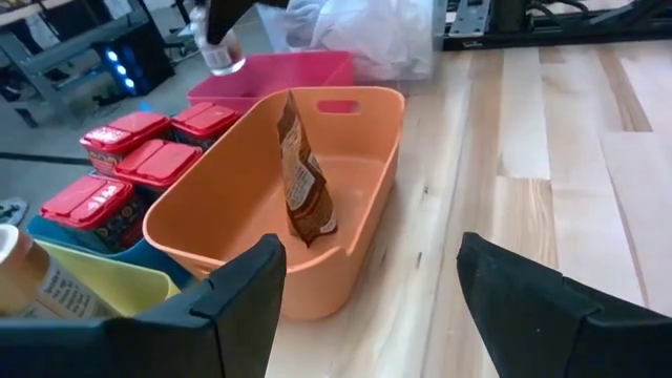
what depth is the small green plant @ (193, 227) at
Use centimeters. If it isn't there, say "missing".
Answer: missing
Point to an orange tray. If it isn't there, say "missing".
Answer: (357, 200)
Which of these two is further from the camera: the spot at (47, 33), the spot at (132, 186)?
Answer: The spot at (47, 33)
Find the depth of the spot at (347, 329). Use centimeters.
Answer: Approximately 24.6cm
